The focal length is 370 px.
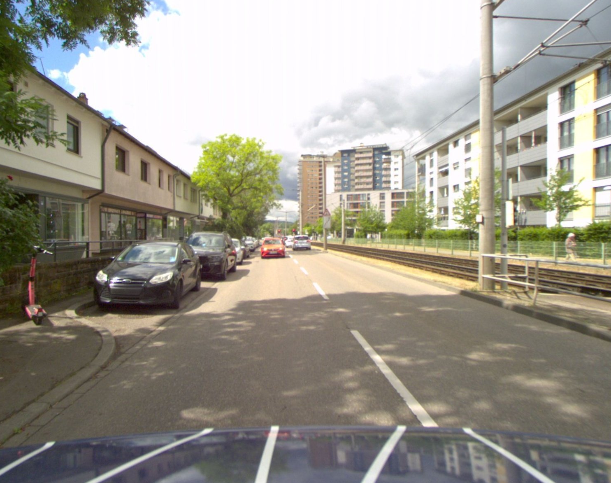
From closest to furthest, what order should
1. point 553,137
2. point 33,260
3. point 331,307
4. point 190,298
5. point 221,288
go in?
point 33,260
point 331,307
point 190,298
point 221,288
point 553,137

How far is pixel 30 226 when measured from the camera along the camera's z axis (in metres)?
3.83

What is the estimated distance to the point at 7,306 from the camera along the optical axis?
6.29 meters

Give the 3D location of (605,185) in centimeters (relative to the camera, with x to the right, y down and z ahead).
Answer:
(2004, -381, 2716)

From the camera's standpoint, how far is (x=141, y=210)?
23.3m

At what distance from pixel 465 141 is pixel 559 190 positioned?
21.4m

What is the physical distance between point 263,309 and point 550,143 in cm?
3272

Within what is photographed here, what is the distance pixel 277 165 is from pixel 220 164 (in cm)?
517

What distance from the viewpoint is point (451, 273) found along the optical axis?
18223 mm

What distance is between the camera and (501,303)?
29.3 feet

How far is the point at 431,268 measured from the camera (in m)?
20.5

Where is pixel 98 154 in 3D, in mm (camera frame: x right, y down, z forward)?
(-9135, -3806, 15646)

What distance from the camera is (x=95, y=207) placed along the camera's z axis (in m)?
16.7

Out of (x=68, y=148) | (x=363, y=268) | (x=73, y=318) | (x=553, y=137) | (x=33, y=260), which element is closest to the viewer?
(x=33, y=260)

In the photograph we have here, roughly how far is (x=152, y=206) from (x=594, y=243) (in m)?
26.2

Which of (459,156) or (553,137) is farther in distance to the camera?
(459,156)

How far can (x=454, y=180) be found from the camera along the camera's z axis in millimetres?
48424

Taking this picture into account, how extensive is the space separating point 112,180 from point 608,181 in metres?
30.9

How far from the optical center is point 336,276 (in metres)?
15.3

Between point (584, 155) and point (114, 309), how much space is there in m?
33.0

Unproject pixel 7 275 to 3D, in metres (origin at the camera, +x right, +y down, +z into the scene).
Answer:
(-3.37, 0.38, 3.94)

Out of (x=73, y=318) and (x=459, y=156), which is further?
(x=459, y=156)

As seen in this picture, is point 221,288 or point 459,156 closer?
point 221,288
